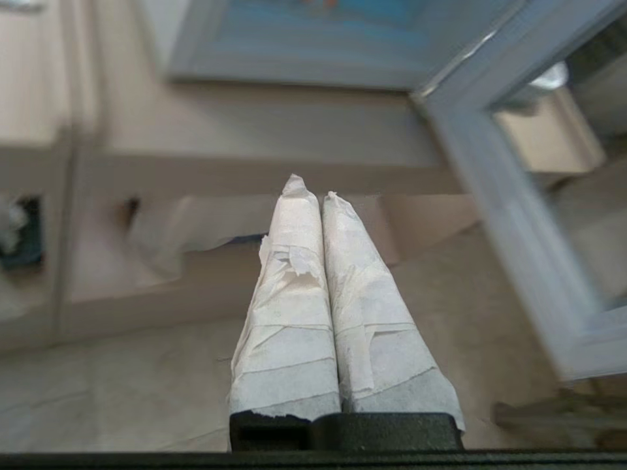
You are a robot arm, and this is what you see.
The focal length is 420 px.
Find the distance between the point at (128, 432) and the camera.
about 40.4 in

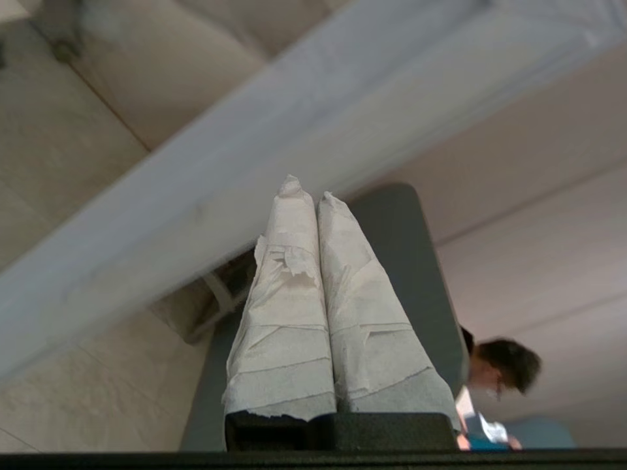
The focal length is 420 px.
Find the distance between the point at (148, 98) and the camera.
about 85.0 in

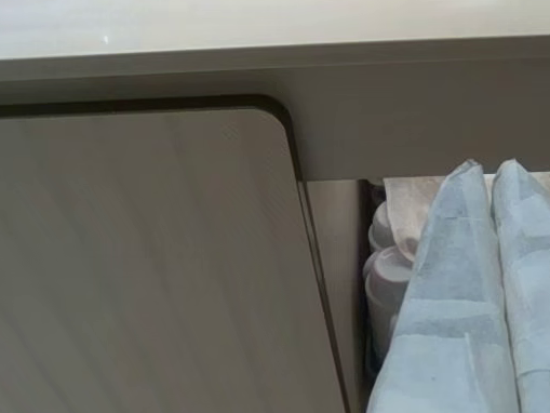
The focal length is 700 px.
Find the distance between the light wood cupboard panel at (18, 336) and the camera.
about 24.3 in

